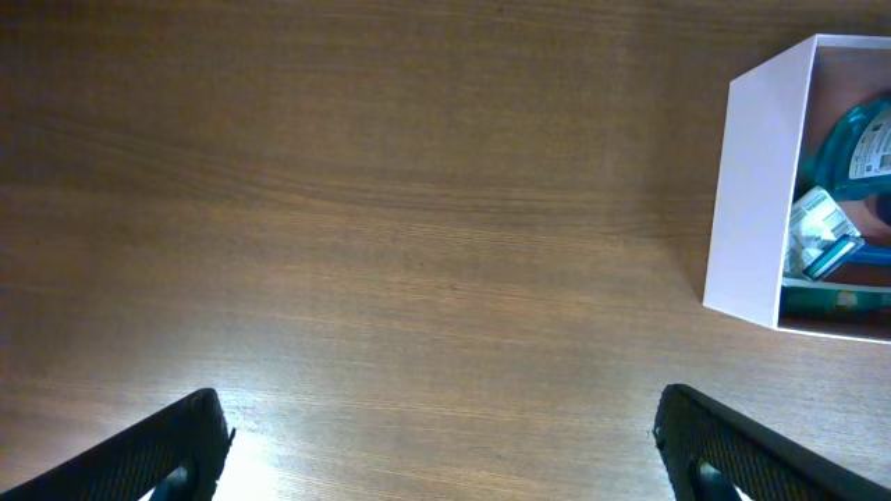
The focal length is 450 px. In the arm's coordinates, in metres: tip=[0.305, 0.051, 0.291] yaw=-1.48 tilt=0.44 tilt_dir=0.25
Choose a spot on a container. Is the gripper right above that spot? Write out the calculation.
Container: at (753, 181)
Going straight down, the gripper lands at: (470, 282)
Gap right in the picture ≈ 0.207 m
Gap up in the picture ≈ 0.083 m
Picture right, in the arm's axes = (cos(yaw), sin(yaw)) = (cos(-1.48), sin(-1.48)) = (0.091, -0.996)
Picture up, in the arm's axes = (-sin(yaw), cos(yaw)) = (0.996, 0.091)
Move = gap right × picture right + gap up × picture up = 0.207 × (0.091, -0.996) + 0.083 × (0.996, 0.091) = (0.102, -0.199) m
Goal = tip + move = (0.305, 0.051) + (0.102, -0.199) = (0.407, -0.148) m
Distance to move = √(0.102² + (-0.199)²) = 0.224 m
Lined up (within 0.02 m)? 0.224 ≥ 0.02, so no
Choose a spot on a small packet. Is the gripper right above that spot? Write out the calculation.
Small packet: at (816, 228)
Going straight down, the gripper lands at: (470, 282)
Gap right in the picture ≈ 0.269 m
Gap up in the picture ≈ 0.049 m
Picture right, in the arm's axes = (cos(yaw), sin(yaw)) = (cos(-1.48), sin(-1.48)) = (0.091, -0.996)
Picture up, in the arm's axes = (-sin(yaw), cos(yaw)) = (0.996, 0.091)
Move = gap right × picture right + gap up × picture up = 0.269 × (0.091, -0.996) + 0.049 × (0.996, 0.091) = (0.073, -0.263) m
Goal = tip + move = (0.305, 0.051) + (0.073, -0.263) = (0.378, -0.212) m
Distance to move = √(0.073² + (-0.263)²) = 0.273 m
Lined up (within 0.02 m)? 0.273 ≥ 0.02, so no
